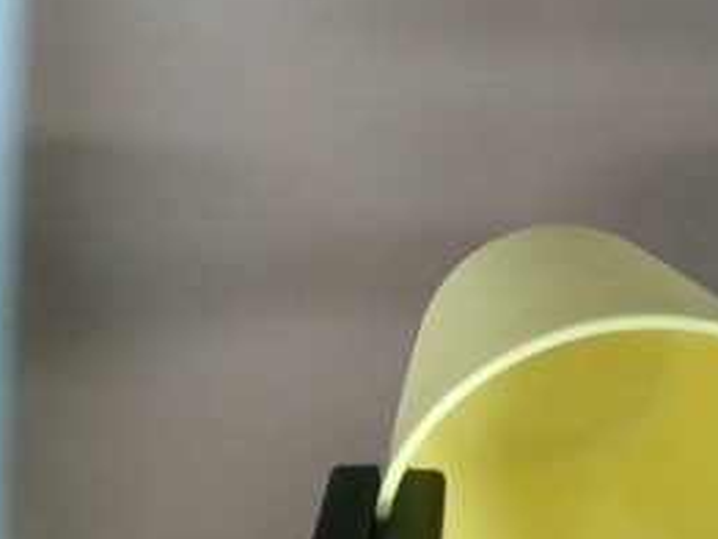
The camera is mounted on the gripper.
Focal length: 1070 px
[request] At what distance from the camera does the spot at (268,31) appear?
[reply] 325mm.
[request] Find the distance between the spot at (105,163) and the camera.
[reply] 339mm.
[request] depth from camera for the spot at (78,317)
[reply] 354mm.
